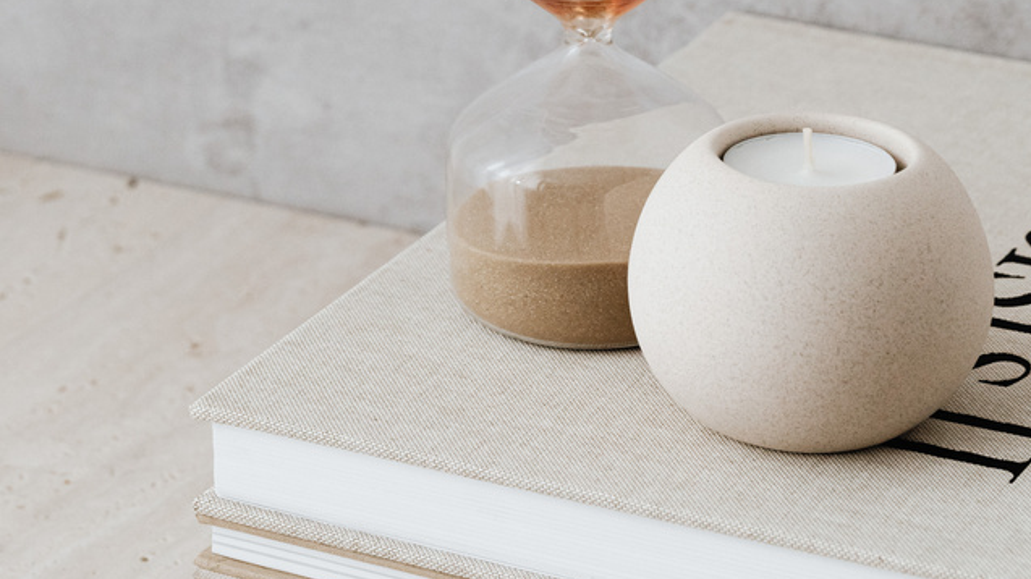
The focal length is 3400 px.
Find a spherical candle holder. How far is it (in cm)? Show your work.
Location: (810, 280)
Endpoints: (630, 264), (989, 301)
Size in the image = √((989 − 630)² + (301 − 264)²) = 361 px
True size ≈ 7.7 cm
Depth = focal length × true size ÷ size in the image = 3400 × 7.7 ÷ 361 = 72.5 cm
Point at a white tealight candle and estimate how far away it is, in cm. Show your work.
Location: (810, 157)
Endpoints: (725, 156), (897, 164)
Size in the image = √((897 − 725)² + (164 − 156)²) = 172 px
True size ≈ 3.7 cm
Depth = focal length × true size ÷ size in the image = 3400 × 3.7 ÷ 172 = 73.1 cm
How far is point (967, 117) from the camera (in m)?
0.906
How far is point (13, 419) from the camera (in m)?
0.921
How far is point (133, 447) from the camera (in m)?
0.903
